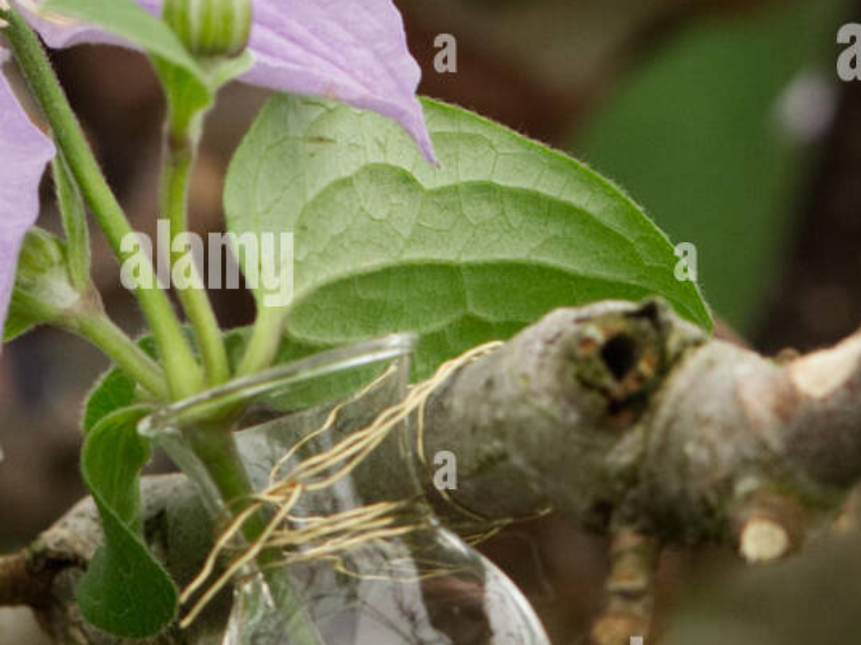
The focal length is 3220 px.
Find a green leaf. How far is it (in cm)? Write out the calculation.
Pixel: (438, 228)
Opposite edges: (230, 191), (698, 291)
Apparent span = √((698 - 230)² + (291 - 191)²) = 479 px
Actual span ≈ 5.9 cm
Distance = focal length × actual span / apparent span = 3220 × 5.9 / 479 = 39.7 cm
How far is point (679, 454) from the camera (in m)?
0.36
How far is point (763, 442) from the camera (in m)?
0.35
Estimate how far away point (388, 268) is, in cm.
39.7
